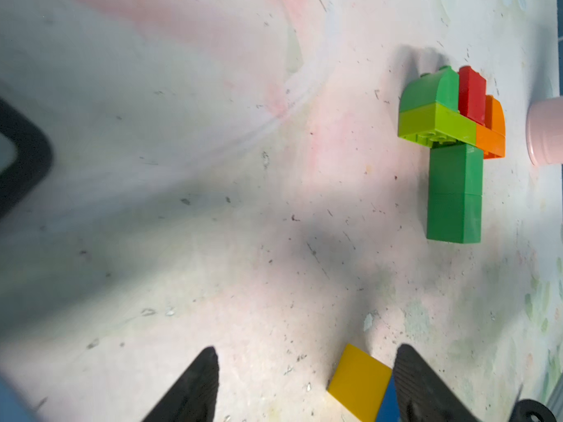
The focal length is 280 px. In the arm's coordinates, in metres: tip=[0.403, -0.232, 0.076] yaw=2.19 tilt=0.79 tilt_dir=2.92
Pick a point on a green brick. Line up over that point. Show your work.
Green brick: at (457, 162)
Spot straight below the gripper: (235, 298)
Offset right in the image: about 0.182 m
Offset up in the image: about 0.078 m
Image right, in the arm's axes = (cos(yaw), sin(yaw)) = (cos(2.19), sin(2.19)) = (-0.580, 0.814)
Image up, in the arm's axes = (-sin(yaw), cos(yaw)) = (-0.814, -0.580)
Move = offset right * image right + offset up * image up = 0.182 * (-0.580, 0.814) + 0.078 * (-0.814, -0.580) = (-0.169, 0.103) m
Goal = tip + move = (0.403, -0.232) + (-0.169, 0.103) = (0.234, -0.129) m
Length of the move = sqrt((-0.169)^2 + 0.103^2) = 0.198 m
Lined up already (within 0.02 m)? 0.198 >= 0.02, so no
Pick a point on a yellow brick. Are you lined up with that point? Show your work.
Yellow brick: at (361, 378)
Spot straight below the gripper: (235, 298)
Offset right in the image: about 0.072 m
Offset up in the image: about -0.054 m
Image right, in the arm's axes = (cos(yaw), sin(yaw)) = (cos(2.19), sin(2.19)) = (-0.580, 0.814)
Image up, in the arm's axes = (-sin(yaw), cos(yaw)) = (-0.814, -0.580)
Move = offset right * image right + offset up * image up = 0.072 * (-0.580, 0.814) + (-0.054) * (-0.814, -0.580) = (0.002, 0.090) m
Goal = tip + move = (0.403, -0.232) + (0.002, 0.090) = (0.405, -0.142) m
Length of the move = sqrt(0.002^2 + 0.090^2) = 0.090 m
Lined up (within 0.02 m)? 0.090 >= 0.02, so no
